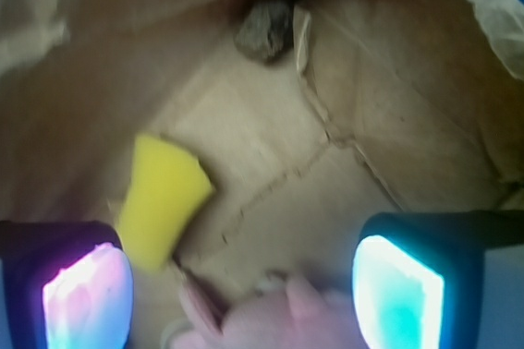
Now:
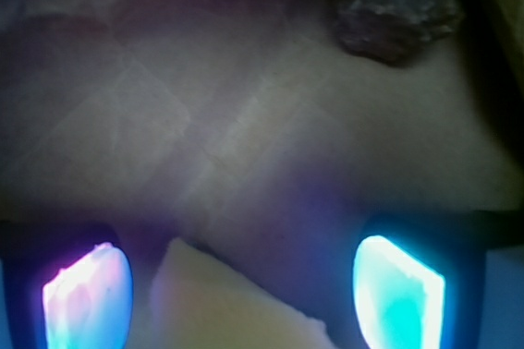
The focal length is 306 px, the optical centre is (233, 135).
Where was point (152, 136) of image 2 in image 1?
[148, 86]
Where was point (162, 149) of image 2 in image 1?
[152, 92]
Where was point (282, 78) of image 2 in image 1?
[213, 66]
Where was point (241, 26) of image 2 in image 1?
[195, 40]
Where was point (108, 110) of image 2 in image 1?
[130, 71]
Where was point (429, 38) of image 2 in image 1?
[266, 56]
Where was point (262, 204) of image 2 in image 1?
[194, 124]
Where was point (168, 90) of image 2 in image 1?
[158, 65]
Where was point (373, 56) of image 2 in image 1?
[258, 61]
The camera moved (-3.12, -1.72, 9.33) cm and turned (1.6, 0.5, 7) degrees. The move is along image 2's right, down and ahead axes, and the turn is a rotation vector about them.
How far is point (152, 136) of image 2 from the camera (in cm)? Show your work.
In image 1: (148, 86)
Lens distortion: small
With the camera's turn undone = (148, 86) rotated by (-1.6, -0.5, -7) degrees = (141, 105)
Shift in y = 105 - 136 = -31 px
Pixels from centre = 105 - 135 = -30 px
Depth = (focal length * move down - pixels from centre * move ahead) / shift = (306 * (-1.72) - (-30) * 9.33) / (-31) = (-526.32 - (-279.9)) / (-31) = -246.42 / (-31) = 7.9 cm
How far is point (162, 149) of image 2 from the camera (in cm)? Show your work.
In image 1: (152, 92)
Lens distortion: small
With the camera's turn undone = (152, 92) rotated by (-1.6, -0.5, -7) degrees = (145, 111)
Shift in y = 111 - 149 = -38 px
Pixels from centre = 111 - 135 = -24 px
Depth = (focal length * move down - pixels from centre * move ahead) / shift = (306 * (-1.72) - (-24) * 9.33) / (-38) = (-526.32 - (-223.92)) / (-38) = -302.4 / (-38) = 8.0 cm
